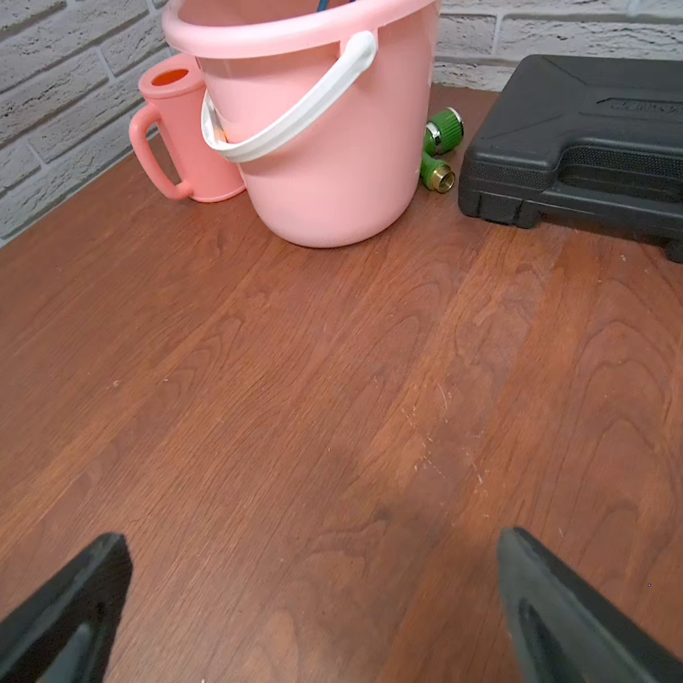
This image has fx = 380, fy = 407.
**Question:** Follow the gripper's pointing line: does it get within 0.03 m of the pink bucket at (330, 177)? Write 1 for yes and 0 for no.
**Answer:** 0

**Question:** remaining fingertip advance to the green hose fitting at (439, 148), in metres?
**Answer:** 0.40 m

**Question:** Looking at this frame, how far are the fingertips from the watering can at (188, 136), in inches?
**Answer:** 17 in

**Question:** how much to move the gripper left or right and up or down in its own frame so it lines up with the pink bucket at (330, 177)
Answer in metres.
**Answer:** 0.01 m to the right and 0.06 m up

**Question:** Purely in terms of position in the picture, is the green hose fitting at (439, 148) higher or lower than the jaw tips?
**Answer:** higher

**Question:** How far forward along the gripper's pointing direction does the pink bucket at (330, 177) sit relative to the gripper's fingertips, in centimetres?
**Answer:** 27 cm

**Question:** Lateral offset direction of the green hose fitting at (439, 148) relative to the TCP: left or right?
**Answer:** right

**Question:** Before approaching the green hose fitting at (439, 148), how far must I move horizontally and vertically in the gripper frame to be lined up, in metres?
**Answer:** 0.13 m to the right and 0.07 m up

